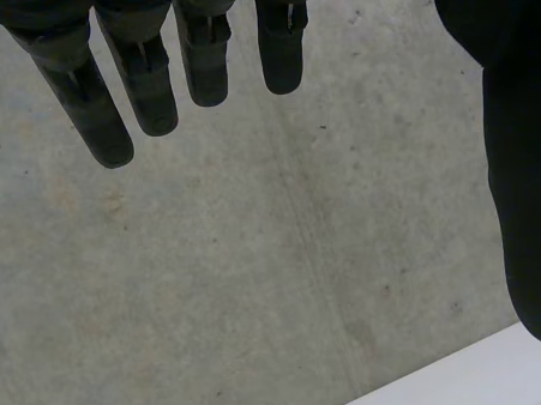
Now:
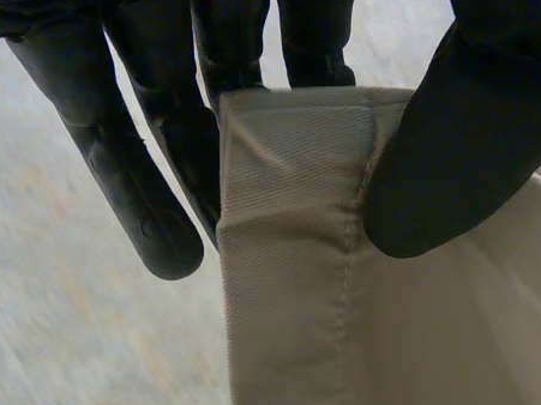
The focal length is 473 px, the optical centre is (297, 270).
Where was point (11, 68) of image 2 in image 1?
out of view
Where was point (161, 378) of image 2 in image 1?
[67, 206]
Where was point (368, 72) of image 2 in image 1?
out of view
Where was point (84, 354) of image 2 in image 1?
out of view
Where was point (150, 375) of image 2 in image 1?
[55, 201]
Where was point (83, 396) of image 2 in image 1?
out of view
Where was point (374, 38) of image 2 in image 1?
out of view
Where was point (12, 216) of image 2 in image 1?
out of view
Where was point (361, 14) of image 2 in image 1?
out of view
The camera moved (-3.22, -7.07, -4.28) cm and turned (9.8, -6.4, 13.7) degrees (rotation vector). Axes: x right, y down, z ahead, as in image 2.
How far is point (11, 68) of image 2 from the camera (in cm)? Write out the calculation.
In image 1: out of view, so can't triangulate
Estimated depth ≈ 71.7 cm
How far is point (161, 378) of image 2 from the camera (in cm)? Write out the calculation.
In image 1: (67, 206)
Lens distortion: small
With the camera's turn undone = (67, 206) rotated by (-9.8, 6.4, -13.7) degrees = (130, 335)
Shift in y = 335 - 378 = -43 px
Pixels from centre = 335 - 270 = 65 px
Depth = (focal length · move down - pixels from centre · move ahead) / shift = (473 · (-7.07) - 65 · (-4.28)) / (-43) = (-3344.11 - (-278.2)) / (-43) = -3065.91 / (-43) = 71.3 cm
